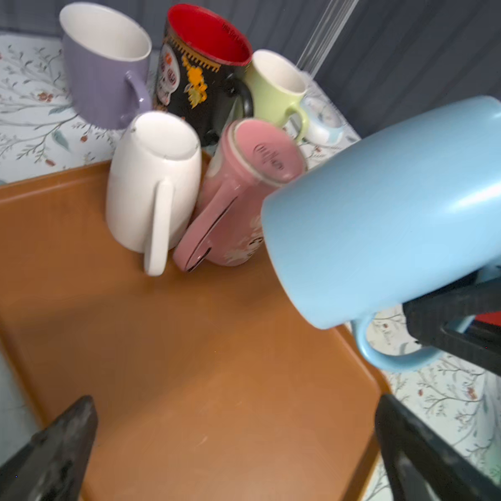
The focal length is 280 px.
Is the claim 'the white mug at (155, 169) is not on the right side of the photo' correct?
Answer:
yes
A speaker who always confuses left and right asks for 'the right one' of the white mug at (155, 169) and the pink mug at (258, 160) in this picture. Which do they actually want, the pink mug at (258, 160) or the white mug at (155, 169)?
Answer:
the white mug
